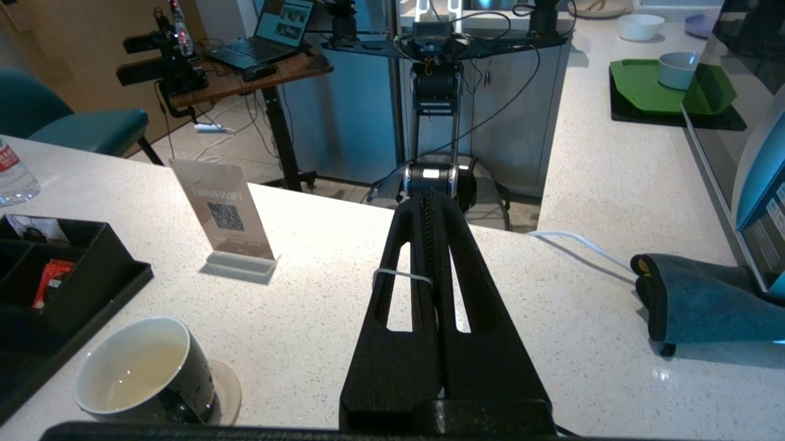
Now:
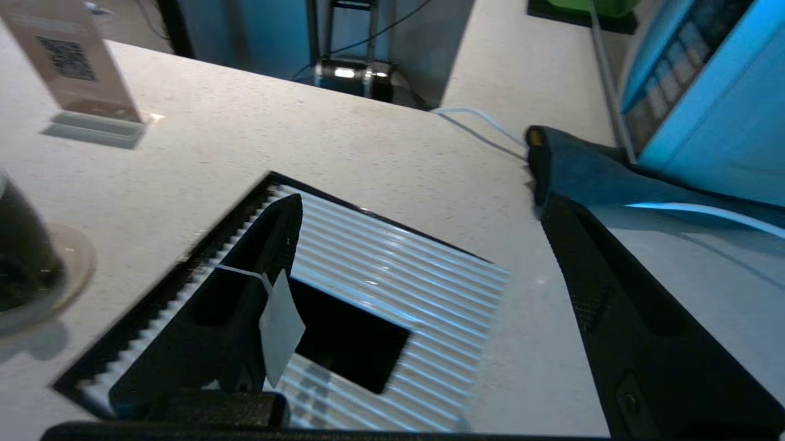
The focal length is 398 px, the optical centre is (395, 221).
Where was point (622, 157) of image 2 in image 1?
[750, 283]
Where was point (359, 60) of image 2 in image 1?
[444, 160]
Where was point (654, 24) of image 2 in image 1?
[763, 146]
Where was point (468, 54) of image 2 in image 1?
[558, 168]
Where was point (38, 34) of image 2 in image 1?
[208, 200]
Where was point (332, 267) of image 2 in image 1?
out of view
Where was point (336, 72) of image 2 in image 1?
[423, 174]
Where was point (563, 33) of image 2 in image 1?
[655, 136]
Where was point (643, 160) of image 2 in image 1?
[777, 288]
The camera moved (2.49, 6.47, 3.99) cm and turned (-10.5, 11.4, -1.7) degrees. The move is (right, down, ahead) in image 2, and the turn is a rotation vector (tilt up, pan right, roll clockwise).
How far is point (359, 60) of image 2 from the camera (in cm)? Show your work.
Same point in image 1: (444, 160)
Lens distortion: small
Corrected for the turn = (444, 160) rotated by (10.5, -11.4, 1.7) degrees = (368, 83)
Parallax in y = 83 - 60 = 23 px
Pixels from centre = 83 - 221 = -138 px
Depth = (focal length × move down - pixels from centre × move ahead) / parallax = (398 × 6.47 - (-138) × 3.99) / 23 = (2575.06 - (-550.62)) / 23 = 3125.68 / 23 = 135.9 cm
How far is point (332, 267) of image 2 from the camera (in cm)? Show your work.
Same point in image 1: out of view, so can't triangulate
Estimated depth ≈ 18.4 cm
